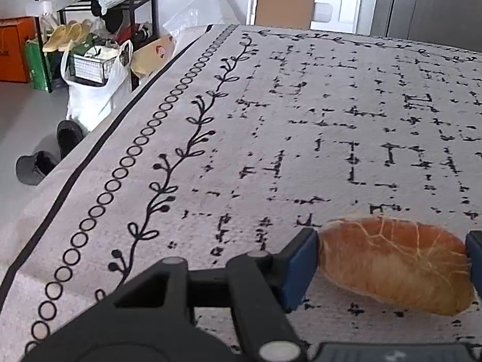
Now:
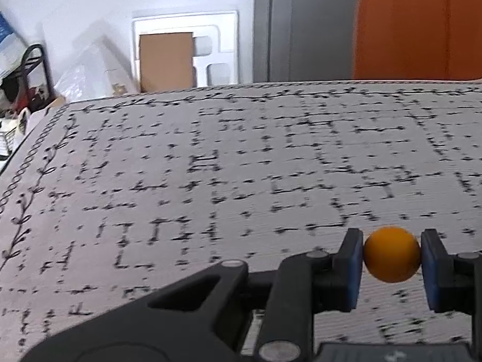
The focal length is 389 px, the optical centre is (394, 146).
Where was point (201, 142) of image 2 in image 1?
[408, 85]
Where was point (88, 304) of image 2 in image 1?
[320, 216]
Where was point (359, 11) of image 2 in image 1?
out of view
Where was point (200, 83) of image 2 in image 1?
hidden
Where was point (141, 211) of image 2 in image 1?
[364, 134]
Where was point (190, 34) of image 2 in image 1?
out of view
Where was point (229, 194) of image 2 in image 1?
[456, 135]
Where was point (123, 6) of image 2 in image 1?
out of view
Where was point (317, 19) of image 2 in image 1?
[439, 7]
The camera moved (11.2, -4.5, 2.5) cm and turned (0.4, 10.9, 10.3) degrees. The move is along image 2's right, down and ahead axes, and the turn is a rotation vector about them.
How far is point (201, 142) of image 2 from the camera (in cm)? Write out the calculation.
In image 1: (408, 85)
Lens distortion: too large to triangulate
Depth by eye ≈ 32.0 cm
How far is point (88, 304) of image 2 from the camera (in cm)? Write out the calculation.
In image 1: (320, 216)
Lens distortion: too large to triangulate
Depth by eye ≈ 16.0 cm
